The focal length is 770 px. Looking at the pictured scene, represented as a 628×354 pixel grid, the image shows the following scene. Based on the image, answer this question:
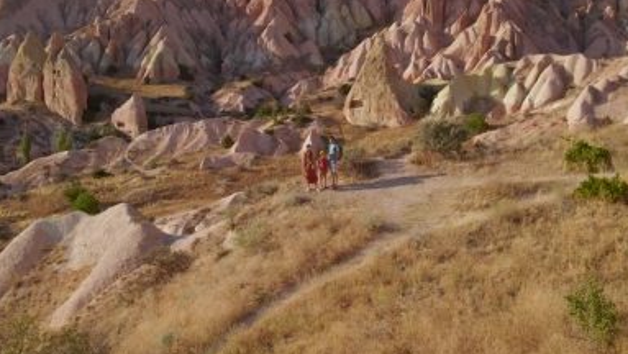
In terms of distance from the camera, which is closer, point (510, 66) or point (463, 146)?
point (463, 146)

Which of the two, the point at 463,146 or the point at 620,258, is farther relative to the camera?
the point at 463,146

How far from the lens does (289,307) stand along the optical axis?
12.1 metres

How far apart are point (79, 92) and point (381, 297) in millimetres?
52974

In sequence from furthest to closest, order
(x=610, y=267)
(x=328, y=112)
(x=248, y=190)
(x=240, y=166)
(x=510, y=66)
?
(x=328, y=112), (x=510, y=66), (x=240, y=166), (x=248, y=190), (x=610, y=267)

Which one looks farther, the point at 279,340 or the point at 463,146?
the point at 463,146

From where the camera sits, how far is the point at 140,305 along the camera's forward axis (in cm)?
1450

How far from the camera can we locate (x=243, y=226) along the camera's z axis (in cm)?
1619

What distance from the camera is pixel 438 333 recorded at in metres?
10.1

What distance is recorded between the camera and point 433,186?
16.8m

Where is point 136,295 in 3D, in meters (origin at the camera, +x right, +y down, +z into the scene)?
(-3.41, 2.28, 14.96)

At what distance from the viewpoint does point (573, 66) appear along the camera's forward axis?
122 ft

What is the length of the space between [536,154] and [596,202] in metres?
5.33

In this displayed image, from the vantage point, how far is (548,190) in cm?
1486

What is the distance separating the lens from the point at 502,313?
33.6 feet

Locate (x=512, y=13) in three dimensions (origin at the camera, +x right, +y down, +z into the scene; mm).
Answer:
(16403, -13489, 62822)

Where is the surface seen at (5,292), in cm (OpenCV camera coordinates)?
(-701, 261, 1763)

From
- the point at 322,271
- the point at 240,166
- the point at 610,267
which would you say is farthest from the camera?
the point at 240,166

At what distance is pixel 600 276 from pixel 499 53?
47158 mm

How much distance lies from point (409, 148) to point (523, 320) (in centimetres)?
1310

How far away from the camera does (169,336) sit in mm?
12097

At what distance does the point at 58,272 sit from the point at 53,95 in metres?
46.9

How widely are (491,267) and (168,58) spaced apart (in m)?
63.8
